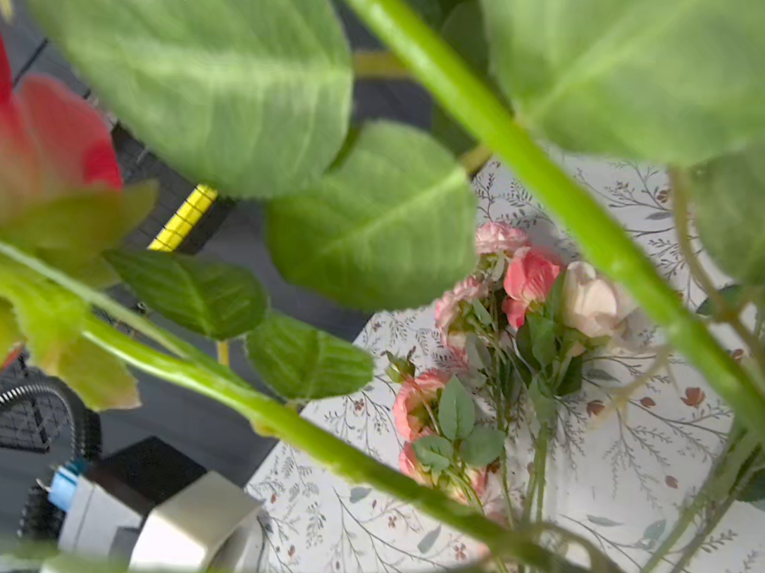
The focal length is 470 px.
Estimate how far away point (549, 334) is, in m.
0.43
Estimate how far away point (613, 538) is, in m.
0.36
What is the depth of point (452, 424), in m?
0.43
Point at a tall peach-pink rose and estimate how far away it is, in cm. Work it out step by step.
Pixel: (418, 395)
Edge pixels: (406, 439), (428, 370)
Apparent span = sqrt((428 - 406)**2 + (439 - 370)**2) = 72 px
True span ~ 6.6 cm
Depth = focal length * true span / apparent span = 470 * 6.6 / 72 = 43.1 cm
